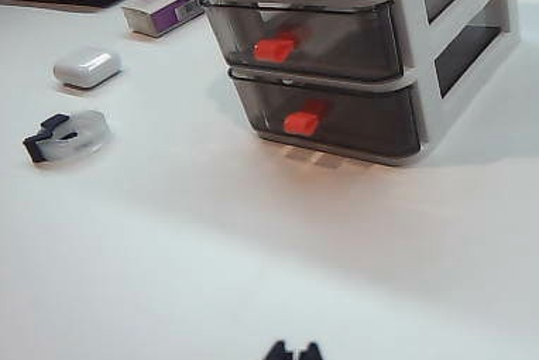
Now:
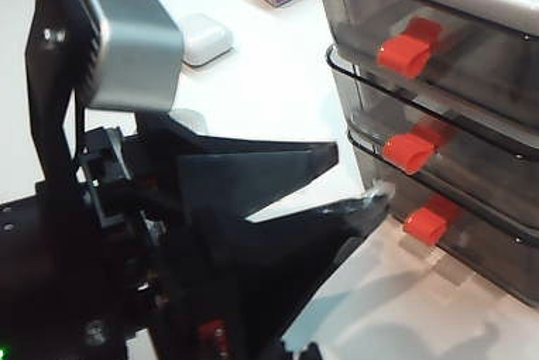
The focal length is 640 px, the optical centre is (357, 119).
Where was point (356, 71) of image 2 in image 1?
[226, 3]
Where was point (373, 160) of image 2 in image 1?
[253, 86]
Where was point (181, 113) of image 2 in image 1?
[78, 113]
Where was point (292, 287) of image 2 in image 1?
moved
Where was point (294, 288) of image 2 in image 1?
moved
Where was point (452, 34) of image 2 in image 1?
out of view
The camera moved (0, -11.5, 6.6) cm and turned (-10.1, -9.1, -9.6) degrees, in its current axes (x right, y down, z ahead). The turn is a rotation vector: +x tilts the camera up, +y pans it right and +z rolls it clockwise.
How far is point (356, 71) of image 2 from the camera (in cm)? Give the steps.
Match in image 1: (226, 3)
Lens distortion: small
Without the rotation = (226, 3) rotated by (10.1, 9.1, 9.6) degrees = (357, -128)
Shift in y = -128 - 71 = -199 px
Pixels from centre = -128 - 119 = -247 px
Depth = (focal length * move down - pixels from centre * move ahead) / shift = (640 * (-11.5) - (-247) * 6.6) / (-199) = (-7360 - (-1630.2)) / (-199) = -5729.8 / (-199) = 28.8 cm
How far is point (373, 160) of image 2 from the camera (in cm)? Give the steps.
Match in image 1: (253, 86)
Lens distortion: small
Without the rotation = (253, 86) rotated by (10.1, 9.1, 9.6) degrees = (371, -37)
Shift in y = -37 - 160 = -197 px
Pixels from centre = -37 - 119 = -156 px
Depth = (focal length * move down - pixels from centre * move ahead) / shift = (640 * (-11.5) - (-156) * 6.6) / (-197) = (-7360 - (-1029.6)) / (-197) = -6330.4 / (-197) = 32.1 cm
